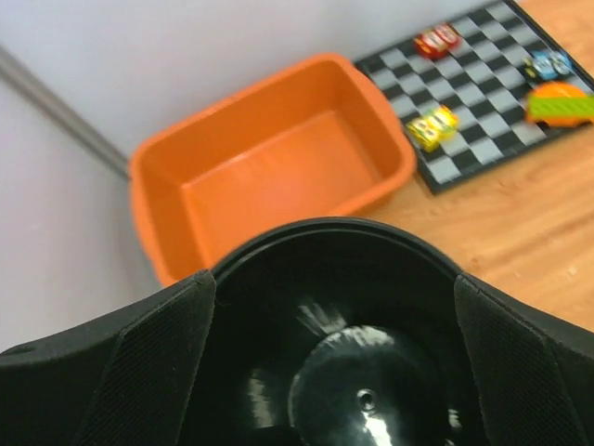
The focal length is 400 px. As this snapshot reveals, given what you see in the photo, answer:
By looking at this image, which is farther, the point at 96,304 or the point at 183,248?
the point at 183,248

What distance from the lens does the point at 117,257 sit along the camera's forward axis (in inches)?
24.68

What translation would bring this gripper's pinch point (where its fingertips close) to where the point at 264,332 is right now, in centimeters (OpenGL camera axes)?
(-4.5, -8.6, -24.4)

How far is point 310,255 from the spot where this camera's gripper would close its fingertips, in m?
0.176

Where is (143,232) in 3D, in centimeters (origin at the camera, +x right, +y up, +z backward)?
(-21.2, -1.4, -57.8)

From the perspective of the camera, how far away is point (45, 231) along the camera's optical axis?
0.506m

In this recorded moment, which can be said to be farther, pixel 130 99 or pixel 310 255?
pixel 130 99

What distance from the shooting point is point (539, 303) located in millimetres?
496

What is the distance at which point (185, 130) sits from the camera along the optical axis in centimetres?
65.4

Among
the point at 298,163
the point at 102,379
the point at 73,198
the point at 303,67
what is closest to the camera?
the point at 102,379

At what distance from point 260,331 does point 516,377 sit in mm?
312

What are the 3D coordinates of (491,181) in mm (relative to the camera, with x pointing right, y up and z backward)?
(297, 63, -585)

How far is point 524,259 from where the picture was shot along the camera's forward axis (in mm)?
524

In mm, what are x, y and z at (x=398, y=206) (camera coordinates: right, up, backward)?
(158, 25, -609)

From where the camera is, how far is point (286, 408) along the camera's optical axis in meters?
0.474

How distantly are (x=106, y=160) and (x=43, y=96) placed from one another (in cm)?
14.2

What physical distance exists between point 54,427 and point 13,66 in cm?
63.2

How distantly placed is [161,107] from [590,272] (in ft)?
2.273

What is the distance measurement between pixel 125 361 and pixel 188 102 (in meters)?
0.668

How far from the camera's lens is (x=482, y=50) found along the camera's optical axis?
669 mm

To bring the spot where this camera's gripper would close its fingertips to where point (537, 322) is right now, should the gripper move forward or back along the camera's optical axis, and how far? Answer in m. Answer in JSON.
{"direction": "back", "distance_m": 0.059}

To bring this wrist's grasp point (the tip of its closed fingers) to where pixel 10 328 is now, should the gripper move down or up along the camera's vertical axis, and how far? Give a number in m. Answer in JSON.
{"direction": "down", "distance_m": 0.079}

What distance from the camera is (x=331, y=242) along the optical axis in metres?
0.307

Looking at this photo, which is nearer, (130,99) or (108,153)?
(130,99)

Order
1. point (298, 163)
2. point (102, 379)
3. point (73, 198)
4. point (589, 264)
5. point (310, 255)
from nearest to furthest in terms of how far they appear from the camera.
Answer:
point (102, 379) → point (310, 255) → point (589, 264) → point (73, 198) → point (298, 163)

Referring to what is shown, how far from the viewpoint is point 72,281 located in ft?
1.679

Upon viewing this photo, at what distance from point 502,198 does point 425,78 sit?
0.829 feet
